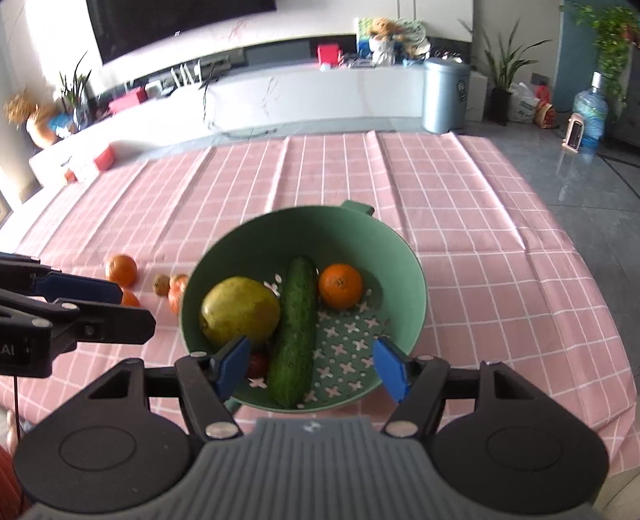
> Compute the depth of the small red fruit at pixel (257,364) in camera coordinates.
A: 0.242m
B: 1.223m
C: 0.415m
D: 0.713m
A
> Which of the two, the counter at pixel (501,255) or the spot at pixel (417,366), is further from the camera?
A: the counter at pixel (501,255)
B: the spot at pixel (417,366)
A
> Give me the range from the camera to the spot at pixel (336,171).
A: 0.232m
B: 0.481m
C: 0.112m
B
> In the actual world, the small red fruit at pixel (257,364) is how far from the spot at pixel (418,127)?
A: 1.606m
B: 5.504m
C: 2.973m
A
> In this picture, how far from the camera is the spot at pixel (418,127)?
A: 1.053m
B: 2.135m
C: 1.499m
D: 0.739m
C
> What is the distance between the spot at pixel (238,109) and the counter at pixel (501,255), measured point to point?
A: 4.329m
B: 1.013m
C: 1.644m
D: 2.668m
C
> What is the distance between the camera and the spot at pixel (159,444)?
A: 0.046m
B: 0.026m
A
